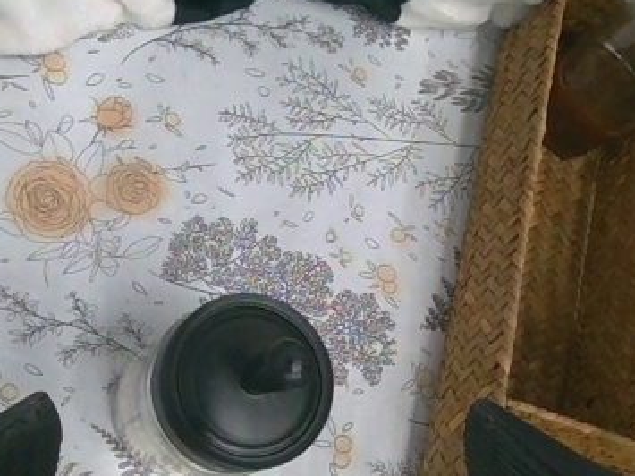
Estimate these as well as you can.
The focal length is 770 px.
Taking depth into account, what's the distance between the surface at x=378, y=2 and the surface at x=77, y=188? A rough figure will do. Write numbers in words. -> Twenty centimetres.
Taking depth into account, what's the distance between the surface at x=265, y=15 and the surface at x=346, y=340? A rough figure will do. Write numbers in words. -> Nineteen centimetres.
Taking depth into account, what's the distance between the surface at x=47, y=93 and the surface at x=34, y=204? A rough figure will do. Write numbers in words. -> Six centimetres.
